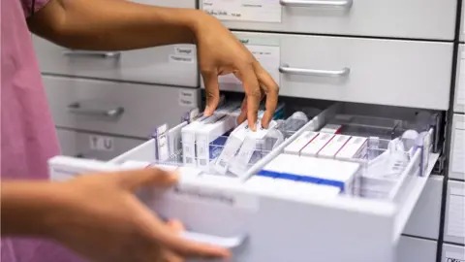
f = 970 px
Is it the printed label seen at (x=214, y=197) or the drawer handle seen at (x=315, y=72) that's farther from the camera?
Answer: the drawer handle
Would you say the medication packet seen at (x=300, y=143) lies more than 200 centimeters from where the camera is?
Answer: no
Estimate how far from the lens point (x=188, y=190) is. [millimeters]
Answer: approx. 1296 millimeters
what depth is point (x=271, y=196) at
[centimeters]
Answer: approx. 126.3 centimeters
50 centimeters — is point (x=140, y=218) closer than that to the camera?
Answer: no
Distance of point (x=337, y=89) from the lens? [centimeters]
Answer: approx. 175.5 centimeters
